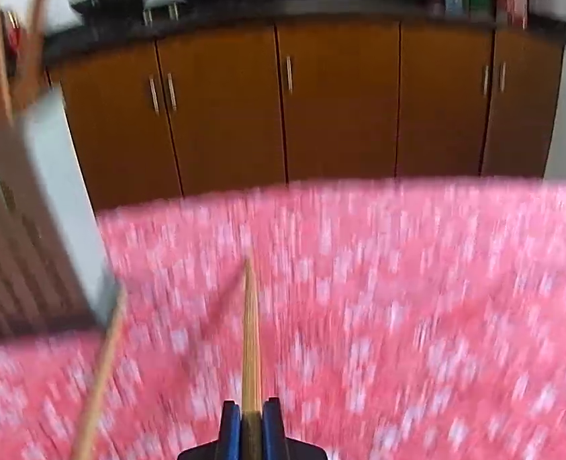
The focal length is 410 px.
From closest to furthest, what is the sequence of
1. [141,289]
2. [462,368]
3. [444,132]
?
[462,368]
[141,289]
[444,132]

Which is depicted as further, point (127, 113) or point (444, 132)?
point (444, 132)

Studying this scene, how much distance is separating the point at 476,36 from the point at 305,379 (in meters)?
1.541

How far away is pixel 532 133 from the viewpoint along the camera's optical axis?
153.3 cm

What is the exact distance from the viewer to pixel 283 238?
0.331 metres

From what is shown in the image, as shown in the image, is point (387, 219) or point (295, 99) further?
point (295, 99)

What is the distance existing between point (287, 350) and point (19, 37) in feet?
6.482

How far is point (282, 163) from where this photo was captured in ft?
4.946

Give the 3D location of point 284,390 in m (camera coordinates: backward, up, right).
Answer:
(-0.206, -0.083, 0.001)

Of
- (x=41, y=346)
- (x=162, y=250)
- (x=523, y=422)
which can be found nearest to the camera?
(x=523, y=422)

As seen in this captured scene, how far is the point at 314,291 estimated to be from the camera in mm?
274

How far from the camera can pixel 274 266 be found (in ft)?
0.979

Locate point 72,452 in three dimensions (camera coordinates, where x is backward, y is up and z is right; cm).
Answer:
(-17.0, -11.0, -10.8)

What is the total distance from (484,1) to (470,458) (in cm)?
197.2

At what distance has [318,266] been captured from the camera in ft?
0.978

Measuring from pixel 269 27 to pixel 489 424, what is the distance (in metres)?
1.320

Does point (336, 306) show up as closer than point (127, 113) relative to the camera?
Yes

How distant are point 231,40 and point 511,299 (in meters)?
1.235

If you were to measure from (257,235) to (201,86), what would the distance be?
1.124m

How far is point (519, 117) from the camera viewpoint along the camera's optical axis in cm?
148.8

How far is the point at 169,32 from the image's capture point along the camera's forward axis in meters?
1.204

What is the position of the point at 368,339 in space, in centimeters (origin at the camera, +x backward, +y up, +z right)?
(-23.5, -6.3, 5.1)

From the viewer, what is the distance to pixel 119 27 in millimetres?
1309
